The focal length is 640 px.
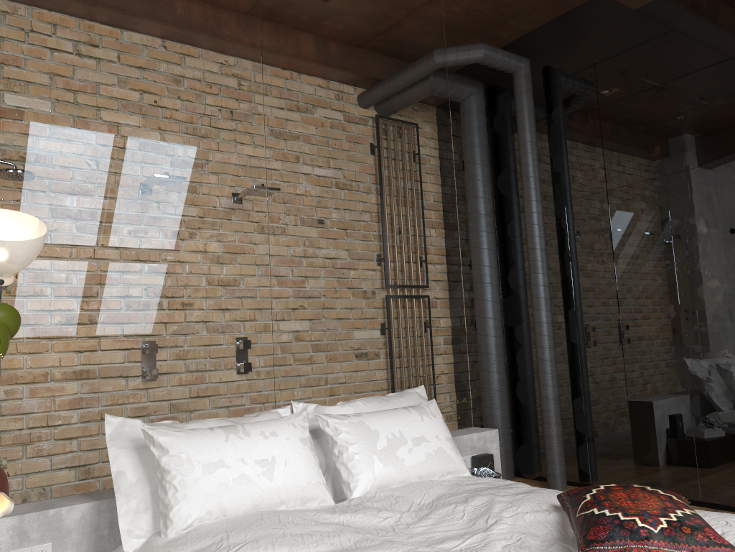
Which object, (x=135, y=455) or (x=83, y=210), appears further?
(x=83, y=210)

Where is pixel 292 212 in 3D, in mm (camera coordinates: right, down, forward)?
(-405, -343, 3434)

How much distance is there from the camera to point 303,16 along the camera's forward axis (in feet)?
11.9

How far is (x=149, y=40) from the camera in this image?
3.07m

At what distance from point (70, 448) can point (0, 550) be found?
457 millimetres

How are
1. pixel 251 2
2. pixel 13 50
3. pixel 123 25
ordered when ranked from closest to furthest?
pixel 13 50 → pixel 123 25 → pixel 251 2

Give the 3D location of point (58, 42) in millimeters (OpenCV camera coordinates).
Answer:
(-1366, -1030, 2814)

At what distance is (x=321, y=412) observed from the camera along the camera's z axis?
306 centimetres

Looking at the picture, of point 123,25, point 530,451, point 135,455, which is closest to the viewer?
point 135,455

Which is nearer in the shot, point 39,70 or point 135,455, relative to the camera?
point 135,455

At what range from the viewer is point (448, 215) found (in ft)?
13.6

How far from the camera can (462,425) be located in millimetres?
3994

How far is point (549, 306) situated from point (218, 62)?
8.86 feet

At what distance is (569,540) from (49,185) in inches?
96.4

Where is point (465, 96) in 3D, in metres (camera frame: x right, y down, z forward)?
(0.77, -1.41, 5.01)

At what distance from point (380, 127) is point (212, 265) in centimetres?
142

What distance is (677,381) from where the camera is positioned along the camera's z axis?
12.8ft

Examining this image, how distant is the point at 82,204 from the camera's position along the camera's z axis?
110 inches

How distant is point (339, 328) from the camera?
11.6 ft

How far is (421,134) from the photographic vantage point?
4093mm

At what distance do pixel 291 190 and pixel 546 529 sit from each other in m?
2.11

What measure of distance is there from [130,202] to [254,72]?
1012 mm

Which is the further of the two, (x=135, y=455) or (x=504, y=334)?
(x=504, y=334)
